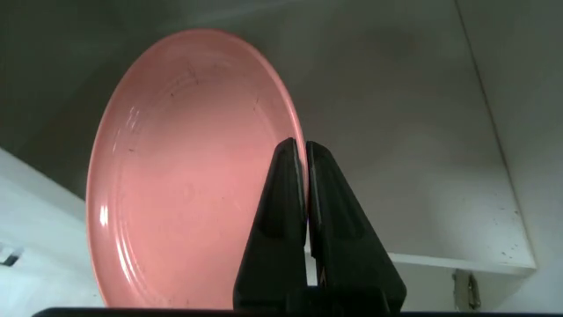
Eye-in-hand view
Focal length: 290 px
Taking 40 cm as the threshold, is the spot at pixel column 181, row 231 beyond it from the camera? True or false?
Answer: False.
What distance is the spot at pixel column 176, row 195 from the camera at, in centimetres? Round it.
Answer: 17 cm.
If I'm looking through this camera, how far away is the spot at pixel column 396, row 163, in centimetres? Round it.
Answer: 28 cm.
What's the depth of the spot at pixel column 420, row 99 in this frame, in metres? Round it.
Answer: 0.33 m.
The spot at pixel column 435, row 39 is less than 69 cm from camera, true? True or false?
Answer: True.
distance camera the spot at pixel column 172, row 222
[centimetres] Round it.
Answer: 17 cm.
